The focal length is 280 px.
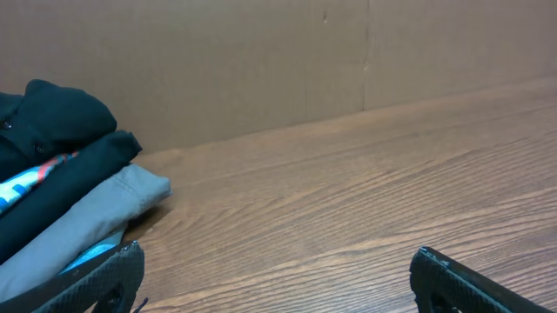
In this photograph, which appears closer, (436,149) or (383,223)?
(383,223)

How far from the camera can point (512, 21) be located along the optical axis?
683 mm

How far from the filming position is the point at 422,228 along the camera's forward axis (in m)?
0.334

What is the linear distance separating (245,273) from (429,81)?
0.649m

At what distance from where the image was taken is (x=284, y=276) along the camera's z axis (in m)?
0.294

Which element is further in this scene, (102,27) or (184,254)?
(102,27)

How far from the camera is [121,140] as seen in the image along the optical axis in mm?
395

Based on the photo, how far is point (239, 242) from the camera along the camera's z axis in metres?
0.343

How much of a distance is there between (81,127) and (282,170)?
0.964ft

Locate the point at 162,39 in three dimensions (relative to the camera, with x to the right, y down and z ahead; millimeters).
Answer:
(-210, -210, 500)

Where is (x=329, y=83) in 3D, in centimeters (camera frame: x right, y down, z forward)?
(10.9, -16.5, 62.6)

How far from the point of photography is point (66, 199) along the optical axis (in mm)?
326

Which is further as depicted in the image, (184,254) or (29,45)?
(29,45)

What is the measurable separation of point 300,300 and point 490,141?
45.3 centimetres

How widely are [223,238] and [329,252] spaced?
0.131 metres

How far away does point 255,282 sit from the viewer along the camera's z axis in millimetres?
291

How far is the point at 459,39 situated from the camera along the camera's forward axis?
0.666 metres

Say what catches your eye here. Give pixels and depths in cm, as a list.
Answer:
- brown cardboard wall (262,61): 56.5 cm
- black garment (52,123): 34.1 cm
